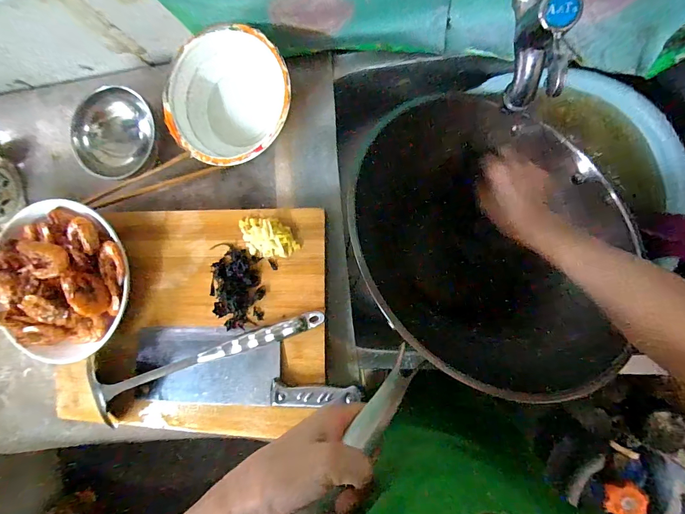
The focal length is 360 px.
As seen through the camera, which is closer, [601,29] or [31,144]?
[601,29]

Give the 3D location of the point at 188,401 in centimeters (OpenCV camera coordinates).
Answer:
(-19.2, 17.9, 44.4)

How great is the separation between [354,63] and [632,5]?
0.300 m

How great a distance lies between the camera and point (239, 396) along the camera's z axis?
1.411 ft

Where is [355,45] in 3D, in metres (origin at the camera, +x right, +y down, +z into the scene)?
(0.016, -0.255, 0.430)

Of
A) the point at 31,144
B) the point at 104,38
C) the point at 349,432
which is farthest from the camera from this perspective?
the point at 31,144

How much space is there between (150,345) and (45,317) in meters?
0.124

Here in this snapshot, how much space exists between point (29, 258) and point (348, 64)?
1.511 feet

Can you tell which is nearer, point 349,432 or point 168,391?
point 349,432

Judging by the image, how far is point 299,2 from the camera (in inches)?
14.63

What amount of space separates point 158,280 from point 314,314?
21.0 centimetres

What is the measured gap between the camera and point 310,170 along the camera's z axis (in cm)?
45.1

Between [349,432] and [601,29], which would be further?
[601,29]

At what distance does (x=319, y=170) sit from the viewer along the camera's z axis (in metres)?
0.449

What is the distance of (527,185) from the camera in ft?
1.370

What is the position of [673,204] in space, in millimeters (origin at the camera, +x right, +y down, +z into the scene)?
(390, -62, 420)

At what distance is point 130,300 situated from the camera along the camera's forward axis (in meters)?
0.450

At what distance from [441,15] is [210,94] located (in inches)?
11.58

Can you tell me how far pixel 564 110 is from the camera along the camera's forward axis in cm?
44.8

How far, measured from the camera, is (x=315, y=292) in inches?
16.80

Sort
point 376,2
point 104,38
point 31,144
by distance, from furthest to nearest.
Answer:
point 31,144 > point 104,38 > point 376,2

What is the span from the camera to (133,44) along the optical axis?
443mm

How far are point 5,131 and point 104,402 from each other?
0.426 metres
